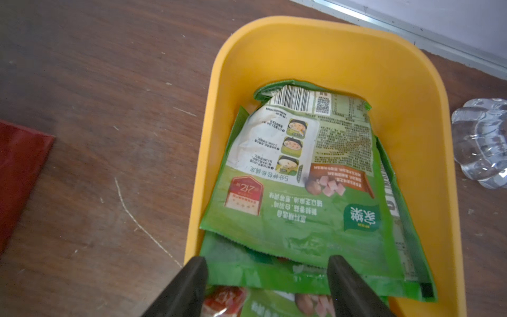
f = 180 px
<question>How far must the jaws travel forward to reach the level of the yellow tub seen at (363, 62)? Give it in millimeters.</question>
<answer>96 mm</answer>
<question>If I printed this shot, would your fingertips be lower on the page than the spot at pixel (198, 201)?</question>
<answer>yes</answer>
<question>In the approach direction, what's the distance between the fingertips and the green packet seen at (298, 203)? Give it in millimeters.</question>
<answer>34 mm</answer>
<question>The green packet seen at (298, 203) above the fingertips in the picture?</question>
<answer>yes</answer>
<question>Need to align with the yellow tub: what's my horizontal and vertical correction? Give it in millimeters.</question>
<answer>right by 82 mm, then up by 89 mm</answer>
